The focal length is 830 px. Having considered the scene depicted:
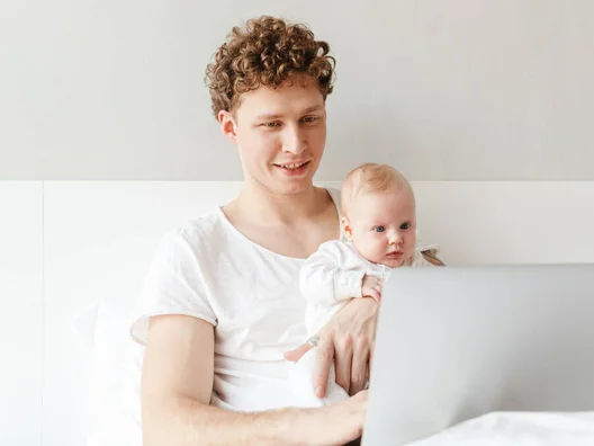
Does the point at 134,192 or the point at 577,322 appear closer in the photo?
the point at 577,322

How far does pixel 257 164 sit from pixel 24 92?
0.62m

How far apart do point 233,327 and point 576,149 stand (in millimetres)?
1138

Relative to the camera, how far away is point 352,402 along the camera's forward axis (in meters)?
1.30

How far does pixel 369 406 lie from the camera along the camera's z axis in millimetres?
1024

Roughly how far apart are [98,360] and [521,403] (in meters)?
1.09

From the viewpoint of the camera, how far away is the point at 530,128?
7.39 ft

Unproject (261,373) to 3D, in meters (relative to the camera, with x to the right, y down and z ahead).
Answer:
(-0.07, 0.31, 1.71)

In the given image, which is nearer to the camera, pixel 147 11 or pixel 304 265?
pixel 304 265

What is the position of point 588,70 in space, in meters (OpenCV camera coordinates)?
(0.80, -0.42, 2.27)

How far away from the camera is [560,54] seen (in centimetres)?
226

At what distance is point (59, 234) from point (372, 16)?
96 centimetres

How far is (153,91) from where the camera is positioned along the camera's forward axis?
2.04 metres

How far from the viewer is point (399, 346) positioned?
1004 millimetres

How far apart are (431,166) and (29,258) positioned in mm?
1035

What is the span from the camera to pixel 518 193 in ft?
7.17

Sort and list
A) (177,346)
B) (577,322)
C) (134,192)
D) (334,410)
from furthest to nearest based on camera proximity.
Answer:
(134,192), (177,346), (334,410), (577,322)

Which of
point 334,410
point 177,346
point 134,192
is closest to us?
point 334,410

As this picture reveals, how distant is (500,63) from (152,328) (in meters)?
1.19

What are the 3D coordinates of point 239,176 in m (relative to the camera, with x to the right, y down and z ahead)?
(-0.15, -0.12, 2.09)

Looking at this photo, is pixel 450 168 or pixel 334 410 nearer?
pixel 334 410

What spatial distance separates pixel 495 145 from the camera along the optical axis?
87.9 inches

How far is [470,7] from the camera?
2.21 metres
